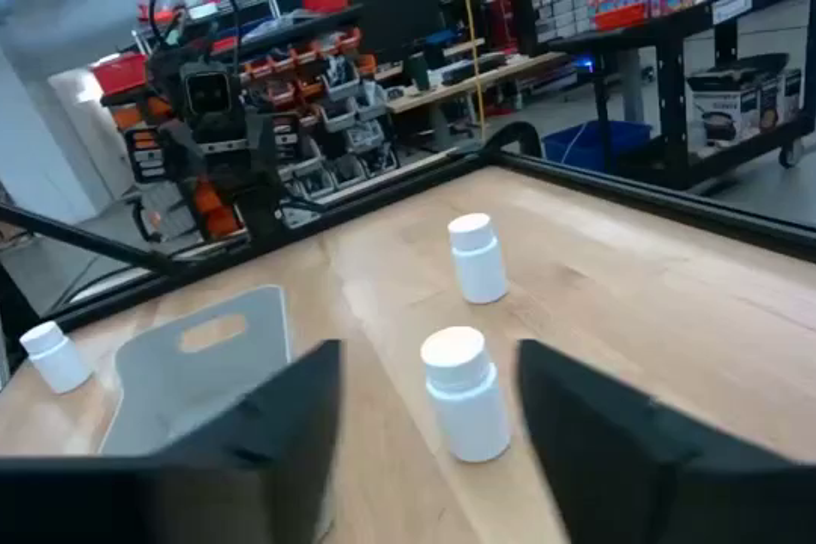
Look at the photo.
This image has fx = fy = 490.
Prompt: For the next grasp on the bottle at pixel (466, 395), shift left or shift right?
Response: I'm going with right.

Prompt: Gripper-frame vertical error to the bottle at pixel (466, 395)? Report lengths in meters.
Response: It's 0.095 meters down.

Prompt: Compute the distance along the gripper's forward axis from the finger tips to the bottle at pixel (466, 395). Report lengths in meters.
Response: I'd say 0.123 meters.

